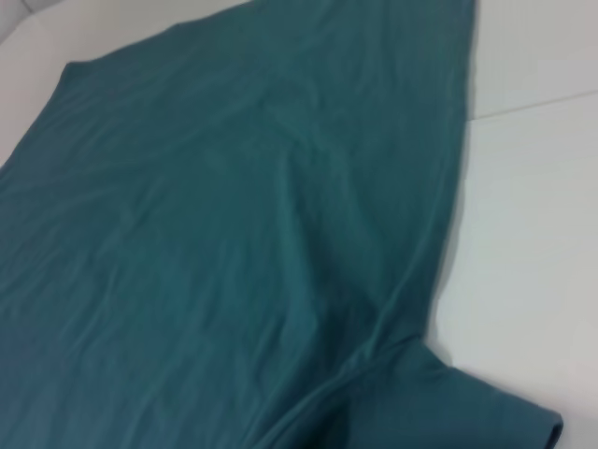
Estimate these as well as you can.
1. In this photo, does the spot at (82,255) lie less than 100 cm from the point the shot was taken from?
yes
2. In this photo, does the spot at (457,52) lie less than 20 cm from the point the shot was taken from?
no
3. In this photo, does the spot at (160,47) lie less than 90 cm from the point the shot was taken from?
yes
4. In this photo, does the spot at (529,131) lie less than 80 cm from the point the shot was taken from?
yes
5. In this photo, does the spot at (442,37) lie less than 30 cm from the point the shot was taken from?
no
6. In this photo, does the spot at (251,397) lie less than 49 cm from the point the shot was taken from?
yes
